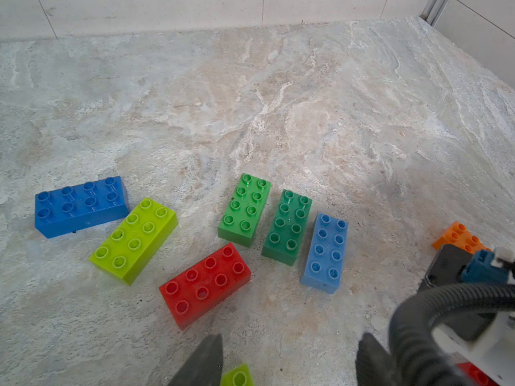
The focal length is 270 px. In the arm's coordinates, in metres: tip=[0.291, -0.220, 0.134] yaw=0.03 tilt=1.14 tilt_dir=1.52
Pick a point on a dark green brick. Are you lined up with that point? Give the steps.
Dark green brick: pixel (281, 248)
Spot straight below the gripper: (260, 377)
Error right in the image ≈ 0.011 m
Error up in the image ≈ 0.087 m
Image right, in the arm's axes = (cos(yaw), sin(yaw)) = (cos(0.03), sin(0.03)) = (1.000, 0.030)
Image up, in the arm's axes = (-sin(yaw), cos(yaw)) = (-0.030, 1.000)
Move = error right × image right + error up × image up = 0.011 × (1.000, 0.030) + 0.087 × (-0.030, 1.000) = (0.008, 0.087) m
Target = tip + move = (0.291, -0.220) + (0.008, 0.087) = (0.299, -0.133) m
Length of the move = √(0.008² + 0.087²) = 0.087 m
Lined up (within 0.02 m)? 0.087 ≥ 0.02, so no
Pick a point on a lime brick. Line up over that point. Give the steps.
Lime brick: pixel (135, 240)
Spot straight below the gripper: (260, 377)
Error right in the image ≈ -0.106 m
Error up in the image ≈ 0.081 m
Image right, in the arm's axes = (cos(yaw), sin(yaw)) = (cos(0.03), sin(0.03)) = (1.000, 0.030)
Image up, in the arm's axes = (-sin(yaw), cos(yaw)) = (-0.030, 1.000)
Move = error right × image right + error up × image up = -0.106 × (1.000, 0.030) + 0.081 × (-0.030, 1.000) = (-0.108, 0.078) m
Target = tip + move = (0.291, -0.220) + (-0.108, 0.078) = (0.183, -0.142) m
Length of the move = √((-0.108)² + 0.078²) = 0.133 m
Lined up before moving (within 0.02 m)? 0.133 ≥ 0.02, so no
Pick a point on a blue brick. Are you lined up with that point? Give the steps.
Blue brick: pixel (90, 204)
Spot straight below the gripper: (260, 377)
Error right in the image ≈ -0.150 m
Error up in the image ≈ 0.110 m
Image right, in the arm's axes = (cos(yaw), sin(yaw)) = (cos(0.03), sin(0.03)) = (1.000, 0.030)
Image up, in the arm's axes = (-sin(yaw), cos(yaw)) = (-0.030, 1.000)
Move = error right × image right + error up × image up = -0.150 × (1.000, 0.030) + 0.110 × (-0.030, 1.000) = (-0.153, 0.105) m
Target = tip + move = (0.291, -0.220) + (-0.153, 0.105) = (0.138, -0.115) m
Length of the move = √((-0.153)² + 0.105²) = 0.186 m
Lined up (within 0.02 m)? 0.186 ≥ 0.02, so no
